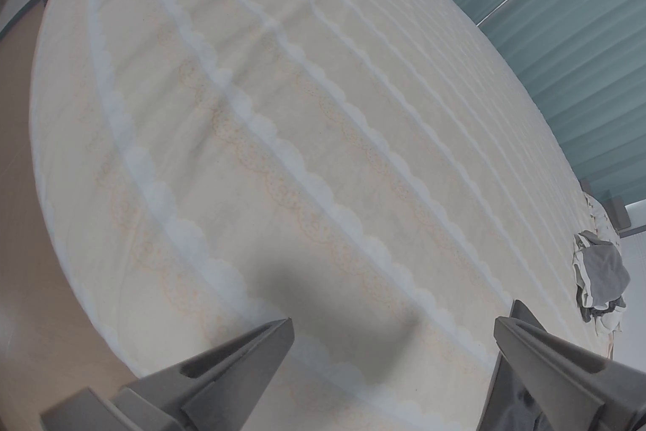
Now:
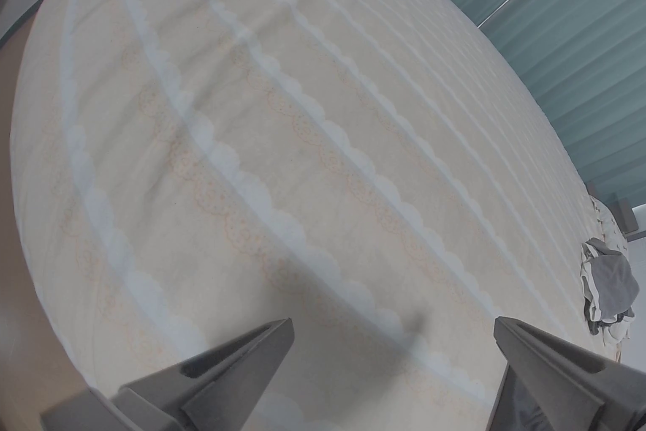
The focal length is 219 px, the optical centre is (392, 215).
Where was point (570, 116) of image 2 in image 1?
[565, 115]
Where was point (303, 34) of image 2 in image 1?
[322, 27]
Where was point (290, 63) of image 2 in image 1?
[313, 52]
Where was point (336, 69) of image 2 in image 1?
[353, 60]
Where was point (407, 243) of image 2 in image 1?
[417, 210]
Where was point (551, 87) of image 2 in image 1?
[547, 86]
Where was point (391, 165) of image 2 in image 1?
[402, 144]
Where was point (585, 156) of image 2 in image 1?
[579, 154]
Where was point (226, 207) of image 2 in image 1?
[265, 167]
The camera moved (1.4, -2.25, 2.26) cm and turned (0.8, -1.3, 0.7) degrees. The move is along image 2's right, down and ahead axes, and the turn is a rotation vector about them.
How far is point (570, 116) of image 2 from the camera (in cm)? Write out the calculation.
Same point in image 1: (565, 115)
Lens distortion: too large to triangulate
Depth by eye ≈ 110.6 cm
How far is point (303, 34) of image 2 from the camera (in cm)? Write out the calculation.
Same point in image 1: (322, 27)
Lens distortion: too large to triangulate
Depth by eye ≈ 16.9 cm
